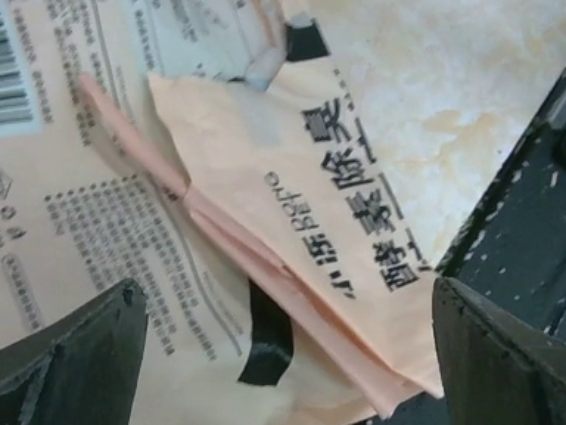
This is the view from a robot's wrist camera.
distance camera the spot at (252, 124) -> 26.7 centimetres
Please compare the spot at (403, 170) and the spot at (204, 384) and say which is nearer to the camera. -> the spot at (204, 384)
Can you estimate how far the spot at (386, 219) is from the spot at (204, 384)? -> 11.9 centimetres
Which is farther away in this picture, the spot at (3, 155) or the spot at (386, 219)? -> the spot at (386, 219)
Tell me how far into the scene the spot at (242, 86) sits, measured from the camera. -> 27.6 centimetres
